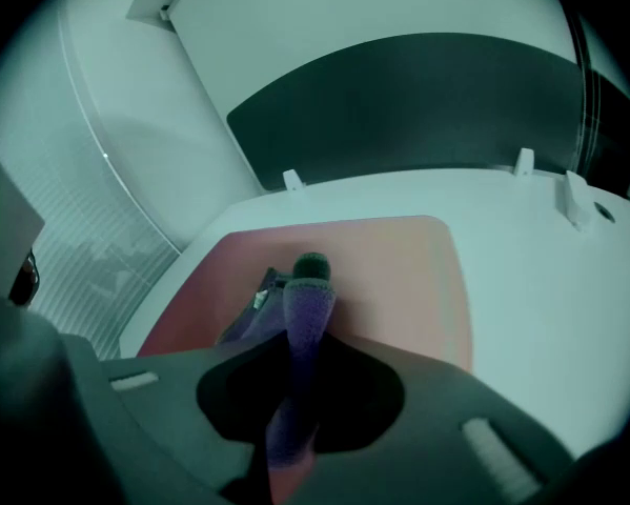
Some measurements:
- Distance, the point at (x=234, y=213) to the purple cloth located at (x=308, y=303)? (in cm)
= 51
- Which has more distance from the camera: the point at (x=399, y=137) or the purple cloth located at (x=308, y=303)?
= point at (x=399, y=137)
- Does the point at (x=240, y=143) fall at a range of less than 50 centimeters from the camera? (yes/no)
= Yes
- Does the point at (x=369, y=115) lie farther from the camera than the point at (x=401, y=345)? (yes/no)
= Yes
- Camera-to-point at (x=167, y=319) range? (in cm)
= 22
